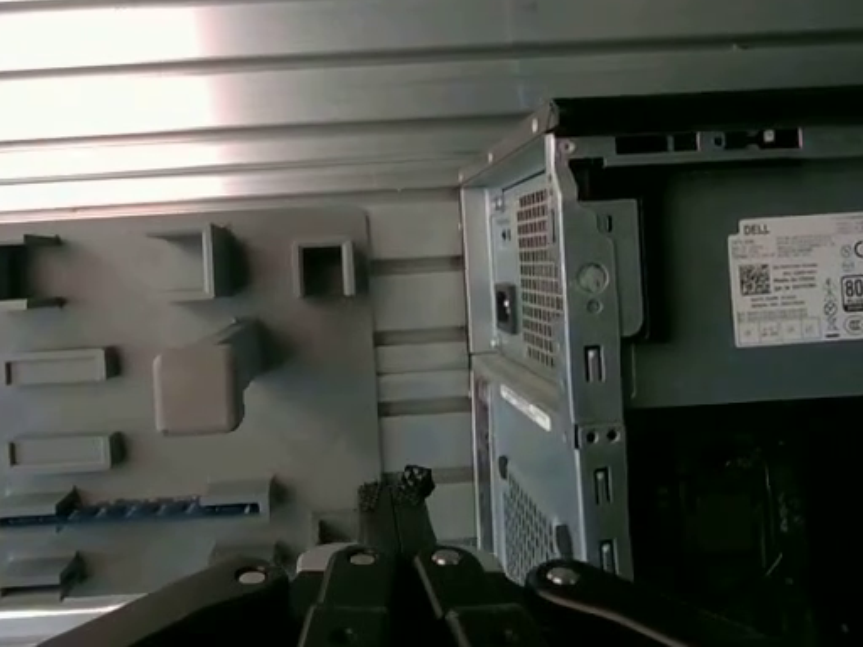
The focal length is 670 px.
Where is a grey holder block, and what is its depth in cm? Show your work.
Pixel: (203, 378)
Edges: (207, 339), (207, 433)
Apparent size = 433 - 339 = 94 px
Actual size: about 3.2 cm
Distance from the camera = focal length * actual size / apparent size = 670 * 3.2 / 94 = 22.8 cm
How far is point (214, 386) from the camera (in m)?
0.23
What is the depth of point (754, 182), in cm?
22.2
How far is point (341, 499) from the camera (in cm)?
36.8
